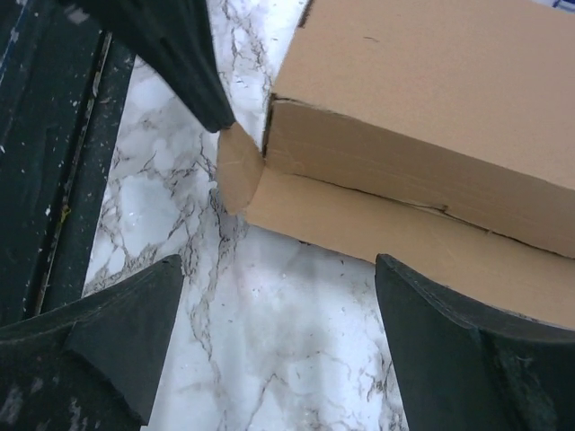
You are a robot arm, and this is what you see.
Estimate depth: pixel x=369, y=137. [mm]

192 millimetres

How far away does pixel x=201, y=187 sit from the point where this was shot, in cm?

25.1 centimetres

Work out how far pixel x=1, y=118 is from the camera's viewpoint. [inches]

9.9 inches

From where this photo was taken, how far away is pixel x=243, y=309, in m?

0.225 metres

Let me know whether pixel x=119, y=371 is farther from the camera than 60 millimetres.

Yes

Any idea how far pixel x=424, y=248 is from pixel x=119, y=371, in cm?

19.0 centimetres

